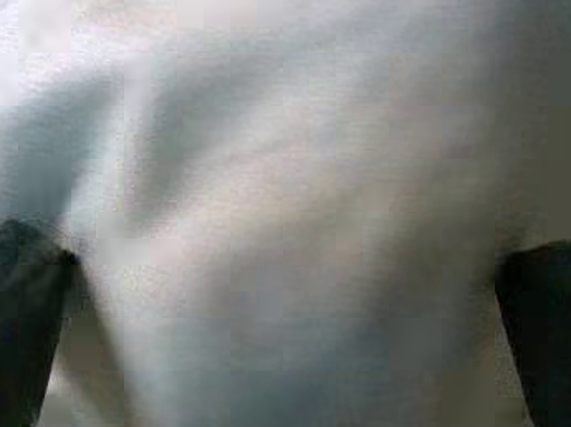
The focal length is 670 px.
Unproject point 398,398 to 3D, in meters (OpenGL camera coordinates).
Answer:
(0.014, -0.024, -0.087)

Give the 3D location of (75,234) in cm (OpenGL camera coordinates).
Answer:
(-2.8, -0.3, -8.8)

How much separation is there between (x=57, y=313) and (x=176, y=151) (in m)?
0.027

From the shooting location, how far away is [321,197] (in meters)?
0.076

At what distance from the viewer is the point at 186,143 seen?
3.08 inches

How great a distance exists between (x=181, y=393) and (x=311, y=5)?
0.048m

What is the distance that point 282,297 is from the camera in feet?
0.248

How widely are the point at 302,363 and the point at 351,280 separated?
1.1 centimetres

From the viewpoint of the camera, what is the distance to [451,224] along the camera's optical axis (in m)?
0.082

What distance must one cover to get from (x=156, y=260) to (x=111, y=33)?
2.9 cm

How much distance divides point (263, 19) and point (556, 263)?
0.048 m

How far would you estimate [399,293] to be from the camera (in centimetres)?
8.1

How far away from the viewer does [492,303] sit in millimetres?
101

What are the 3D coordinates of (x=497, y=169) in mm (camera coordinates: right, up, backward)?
(25, 5, -84)

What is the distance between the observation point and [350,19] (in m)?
0.080

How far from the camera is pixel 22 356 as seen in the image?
0.075 meters

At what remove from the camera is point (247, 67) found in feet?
0.258

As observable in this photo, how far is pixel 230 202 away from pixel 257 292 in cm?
1.0
